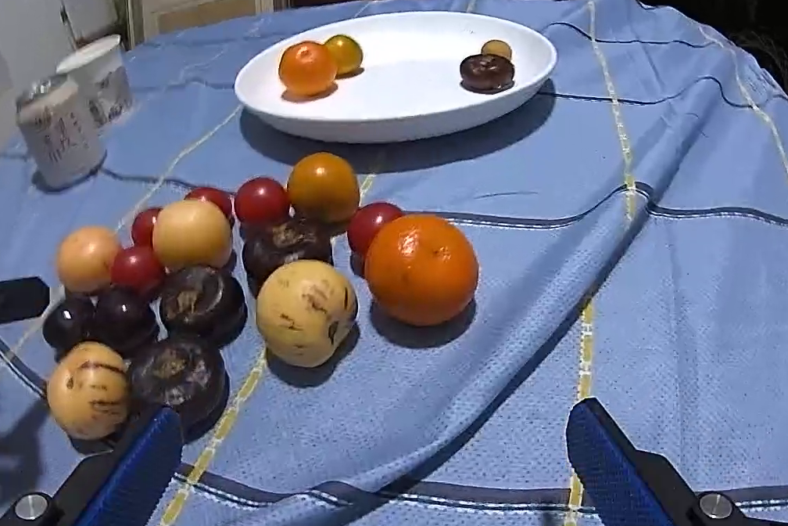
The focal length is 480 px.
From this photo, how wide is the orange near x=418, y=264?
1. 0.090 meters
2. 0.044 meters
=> 2
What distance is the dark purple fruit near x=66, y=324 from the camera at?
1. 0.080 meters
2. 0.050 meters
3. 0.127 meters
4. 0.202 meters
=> 4
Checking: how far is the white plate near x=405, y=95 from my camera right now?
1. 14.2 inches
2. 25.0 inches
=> 1
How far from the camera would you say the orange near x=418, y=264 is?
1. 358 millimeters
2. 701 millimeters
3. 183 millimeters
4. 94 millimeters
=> 3
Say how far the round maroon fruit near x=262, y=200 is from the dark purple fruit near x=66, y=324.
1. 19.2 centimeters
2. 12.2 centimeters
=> 2
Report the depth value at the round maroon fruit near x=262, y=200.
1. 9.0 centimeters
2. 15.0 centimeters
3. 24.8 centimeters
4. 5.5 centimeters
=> 3
